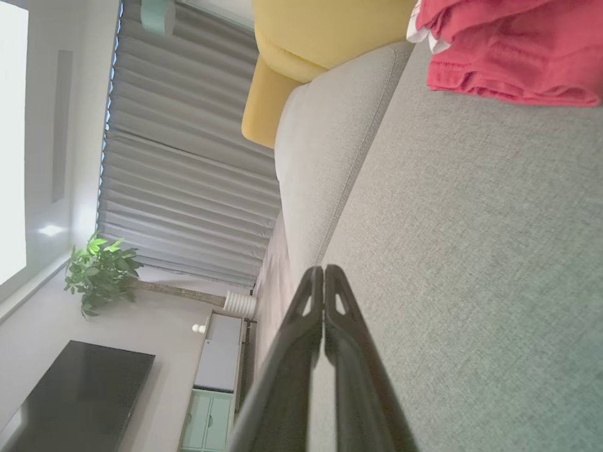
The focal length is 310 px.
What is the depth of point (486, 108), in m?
0.196
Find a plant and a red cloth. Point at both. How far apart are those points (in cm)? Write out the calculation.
Plant: at (100, 265), depth ≈ 315.3 cm
Red cloth: at (538, 52), depth ≈ 15.3 cm
Difference in the image plane ≈ 238.2 cm
Depth difference = 315.3 − 15.3 = 300.0 cm
Straight-line distance = √(difference in the image plane² + depth difference²) = √(238.2² + 300.0²) = 383.1 cm
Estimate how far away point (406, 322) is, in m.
0.211
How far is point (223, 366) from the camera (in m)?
2.574
